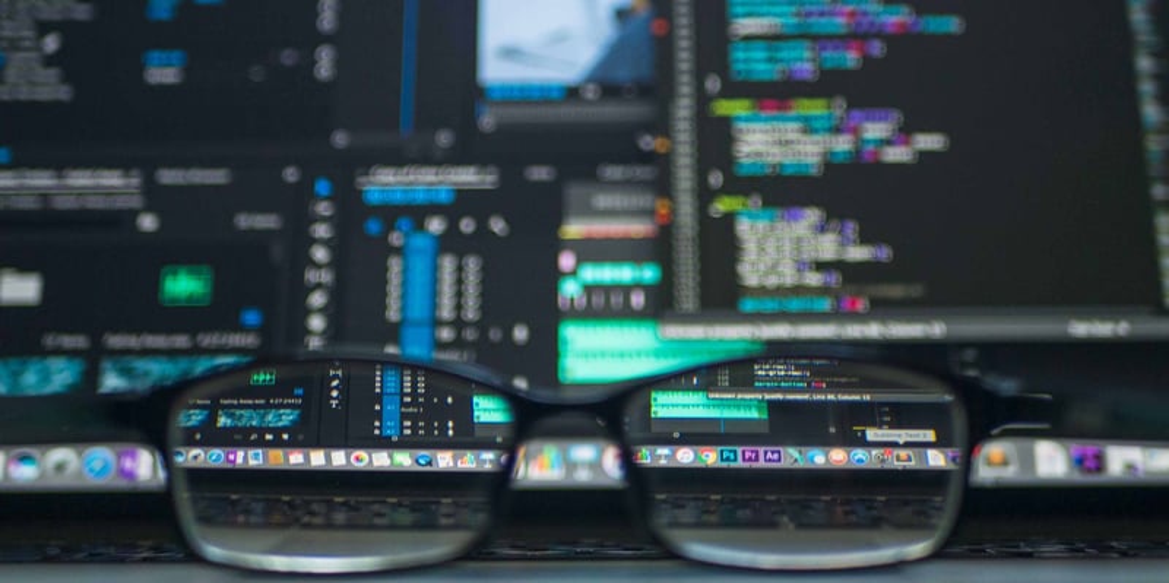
What's the real length of the black eyeglass frame, longest dimension, in cm? Reply in plain English.

Around 14.0 centimetres, longest side.

Measure longest side of the right lens near (336, 466). [cm] Reply in plain English.

About 5.1 centimetres, I think.

So how long's the left lens near (798, 463), in cm? Reply in plain English.

Approximately 5.1 centimetres.

